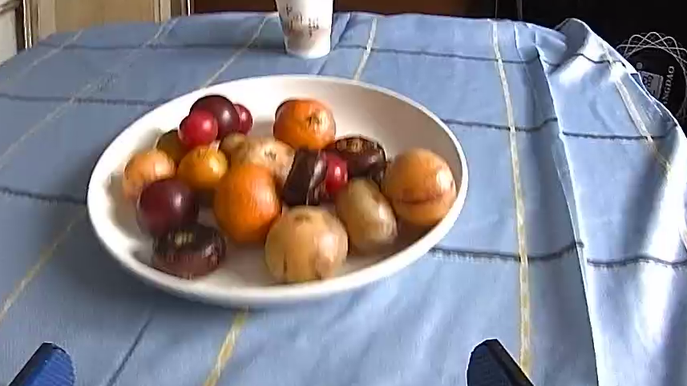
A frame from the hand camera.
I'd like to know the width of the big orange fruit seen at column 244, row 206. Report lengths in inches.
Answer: 1.5 in
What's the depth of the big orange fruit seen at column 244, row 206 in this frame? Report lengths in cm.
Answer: 27.9 cm
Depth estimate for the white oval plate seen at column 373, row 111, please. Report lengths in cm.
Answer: 39.5 cm
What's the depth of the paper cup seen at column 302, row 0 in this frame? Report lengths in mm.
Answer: 508 mm
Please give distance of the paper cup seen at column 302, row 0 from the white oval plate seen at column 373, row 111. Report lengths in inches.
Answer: 7.6 in
